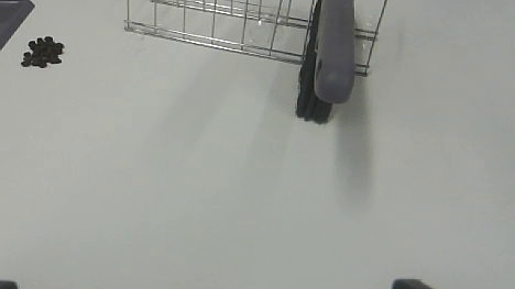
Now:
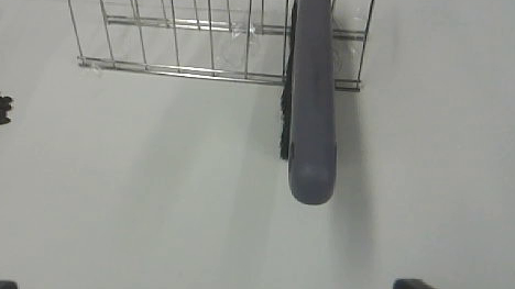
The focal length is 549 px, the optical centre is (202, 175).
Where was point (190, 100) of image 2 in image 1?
[220, 65]
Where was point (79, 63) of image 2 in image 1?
[125, 27]
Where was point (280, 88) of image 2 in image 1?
[298, 66]
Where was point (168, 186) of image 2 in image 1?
[197, 124]
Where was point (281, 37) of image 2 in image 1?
[303, 30]
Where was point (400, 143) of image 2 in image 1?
[400, 116]
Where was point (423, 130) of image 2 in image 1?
[420, 109]
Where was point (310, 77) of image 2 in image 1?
[336, 25]
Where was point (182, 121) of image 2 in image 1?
[212, 79]
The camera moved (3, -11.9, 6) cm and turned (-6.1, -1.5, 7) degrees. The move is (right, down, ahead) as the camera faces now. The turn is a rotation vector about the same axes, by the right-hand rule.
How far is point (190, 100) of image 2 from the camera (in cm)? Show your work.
Same point in image 1: (220, 65)
Lens distortion: small
Without the rotation = (220, 65) rotated by (6.1, 1.5, -7) degrees = (218, 0)
Parallax in y = 0 - 100 = -100 px
Pixels from centre = 0 - 175 = -175 px
Depth = (focal length · move down - pixels from centre · move ahead) / parallax = (549 · (-11.9) - (-175) · 6) / (-100) = (-6533.1 - (-1050)) / (-100) = -5483.1 / (-100) = 54.8 cm
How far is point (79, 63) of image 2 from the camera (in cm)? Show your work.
Same point in image 1: (125, 27)
Lens distortion: small
Without the rotation = (125, 27) rotated by (6.1, 1.5, -7) degrees = (116, -27)
Parallax in y = -27 - 63 = -90 px
Pixels from centre = -27 - 175 = -202 px
Depth = (focal length · move down - pixels from centre · move ahead) / parallax = (549 · (-11.9) - (-202) · 6) / (-90) = (-6533.1 - (-1212)) / (-90) = -5321.1 / (-90) = 59.1 cm
